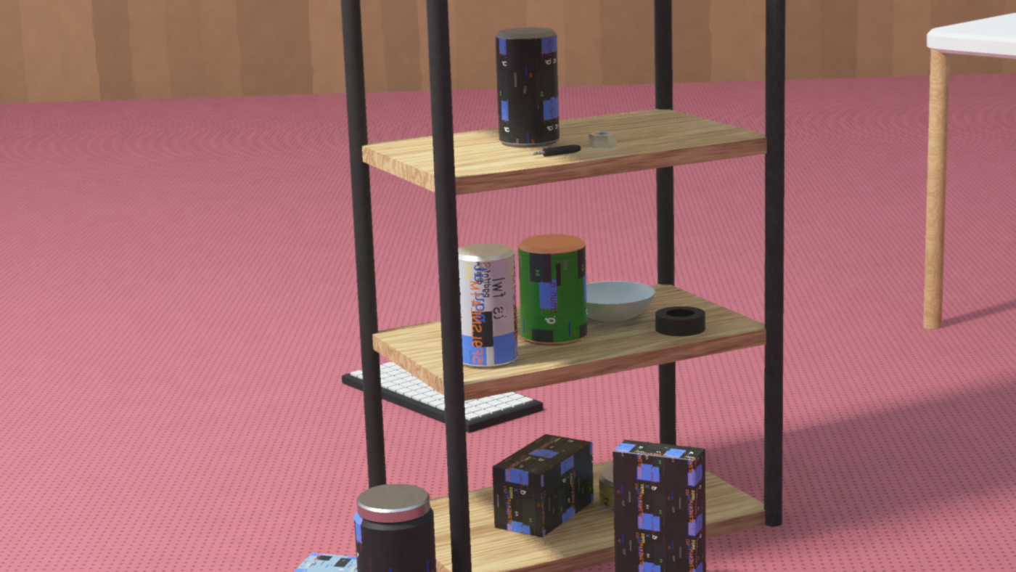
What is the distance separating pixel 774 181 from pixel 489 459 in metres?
0.576

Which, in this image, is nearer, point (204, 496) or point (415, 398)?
point (204, 496)

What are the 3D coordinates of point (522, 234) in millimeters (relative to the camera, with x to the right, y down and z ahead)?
(27, -99, 3485)

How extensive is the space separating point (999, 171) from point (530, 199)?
1031mm

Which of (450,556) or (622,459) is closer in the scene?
(622,459)

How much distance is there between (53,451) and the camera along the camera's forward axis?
238.1 cm

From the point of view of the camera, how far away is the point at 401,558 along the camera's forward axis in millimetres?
1794

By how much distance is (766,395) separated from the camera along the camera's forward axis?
6.616 ft

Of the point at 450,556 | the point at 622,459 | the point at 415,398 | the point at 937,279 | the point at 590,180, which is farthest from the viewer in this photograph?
the point at 590,180

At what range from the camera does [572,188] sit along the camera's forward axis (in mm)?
3888

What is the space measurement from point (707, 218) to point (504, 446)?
1.337 meters

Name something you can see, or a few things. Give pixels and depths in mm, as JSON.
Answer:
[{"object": "plug", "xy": [558, 150], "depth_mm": 1880}, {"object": "jar", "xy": [395, 530], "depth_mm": 1785}]

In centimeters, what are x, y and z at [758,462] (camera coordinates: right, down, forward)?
(31.5, 22.2, 225.1)

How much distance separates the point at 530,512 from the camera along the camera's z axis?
2.000 metres

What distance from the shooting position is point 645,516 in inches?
72.71

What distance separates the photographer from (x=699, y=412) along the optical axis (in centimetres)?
244.2

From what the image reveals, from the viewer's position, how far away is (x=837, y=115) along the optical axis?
15.290 feet

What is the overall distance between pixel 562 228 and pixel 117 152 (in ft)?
4.827
